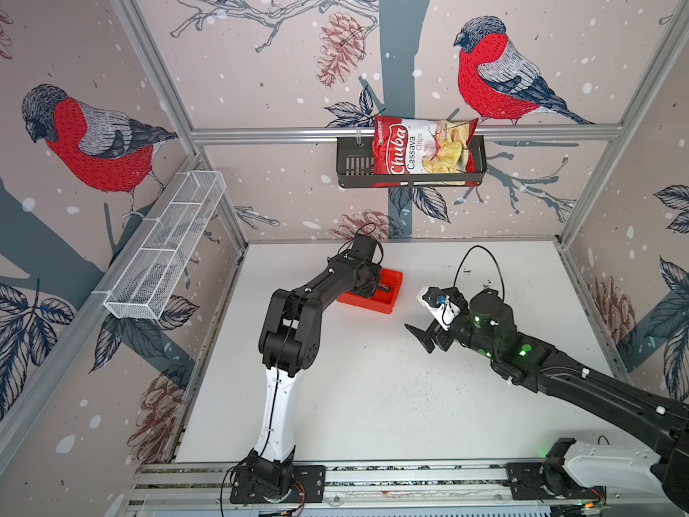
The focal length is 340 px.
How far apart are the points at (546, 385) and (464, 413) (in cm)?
36.0
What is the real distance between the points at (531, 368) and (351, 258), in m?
0.446
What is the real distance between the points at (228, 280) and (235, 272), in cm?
4.1
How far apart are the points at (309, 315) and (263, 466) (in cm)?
31.8
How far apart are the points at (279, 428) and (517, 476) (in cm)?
53.1
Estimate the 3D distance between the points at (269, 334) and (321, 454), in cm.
38.5
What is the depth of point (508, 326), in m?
0.579
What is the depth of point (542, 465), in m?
0.683
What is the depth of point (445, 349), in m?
0.697
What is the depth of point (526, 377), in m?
0.559
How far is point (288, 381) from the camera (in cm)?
60.0
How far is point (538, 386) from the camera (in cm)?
55.2
